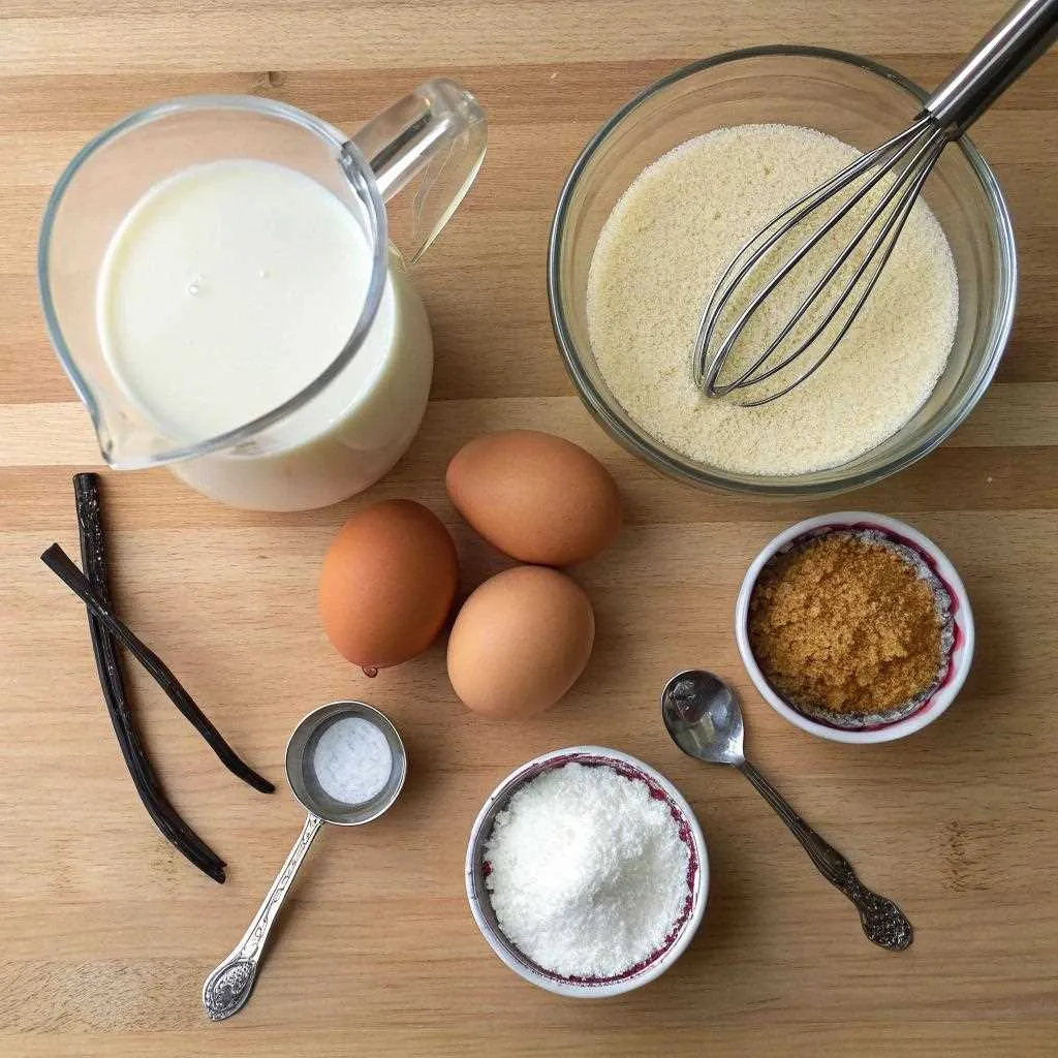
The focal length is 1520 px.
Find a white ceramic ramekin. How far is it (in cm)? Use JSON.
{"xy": [693, 875], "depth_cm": 46.7}
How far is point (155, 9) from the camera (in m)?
0.489
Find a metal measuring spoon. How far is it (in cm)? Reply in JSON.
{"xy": [319, 812], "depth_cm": 47.6}
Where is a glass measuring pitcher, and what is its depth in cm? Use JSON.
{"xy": [254, 288], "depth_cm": 40.4}
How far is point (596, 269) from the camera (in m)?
0.477
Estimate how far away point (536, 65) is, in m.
0.490
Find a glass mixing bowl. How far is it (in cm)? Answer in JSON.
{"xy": [836, 114], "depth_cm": 48.3}
